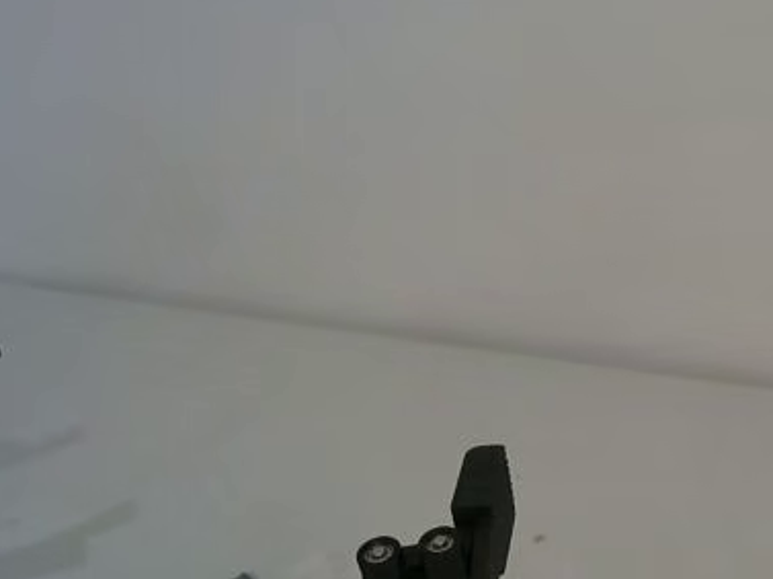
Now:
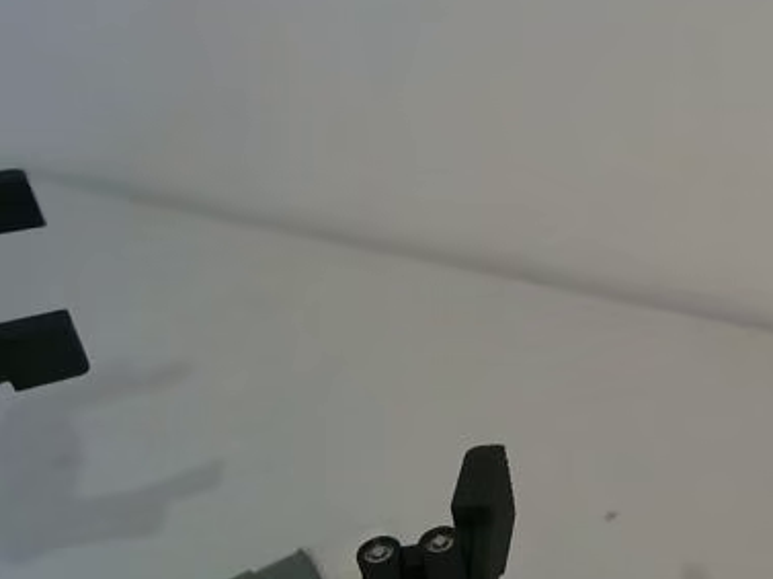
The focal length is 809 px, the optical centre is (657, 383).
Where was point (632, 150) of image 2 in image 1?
[570, 200]
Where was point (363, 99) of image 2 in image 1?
[317, 156]
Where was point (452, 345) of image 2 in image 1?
[400, 387]
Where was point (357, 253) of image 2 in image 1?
[310, 303]
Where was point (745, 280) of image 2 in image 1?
[680, 320]
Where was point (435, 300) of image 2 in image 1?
[385, 346]
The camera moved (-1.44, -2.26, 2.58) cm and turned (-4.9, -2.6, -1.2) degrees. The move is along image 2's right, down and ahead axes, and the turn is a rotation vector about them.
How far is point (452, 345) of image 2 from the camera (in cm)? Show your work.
In image 1: (400, 387)
Lens distortion: small
Without the rotation = (400, 387) rotated by (4.9, 2.6, 1.2) degrees = (440, 313)
Parallax in y = 313 − 345 = -32 px
Pixels from centre = 313 − 383 = -70 px
Depth = (focal length × move down − pixels from centre × move ahead) / parallax = (809 × (-2.26) − (-70) × 2.58) / (-32) = (-1828.34 − (-180.6)) / (-32) = -1647.74 / (-32) = 51.5 cm
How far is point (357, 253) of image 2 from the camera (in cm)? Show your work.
In image 1: (310, 303)
Lens distortion: small
Without the rotation = (310, 303) rotated by (4.9, 2.6, 1.2) degrees = (351, 228)
Parallax in y = 228 − 253 = -25 px
Pixels from centre = 228 − 383 = -155 px
Depth = (focal length × move down − pixels from centre × move ahead) / parallax = (809 × (-2.26) − (-155) × 2.58) / (-25) = (-1828.34 − (-399.9)) / (-25) = -1428.44 / (-25) = 57.1 cm
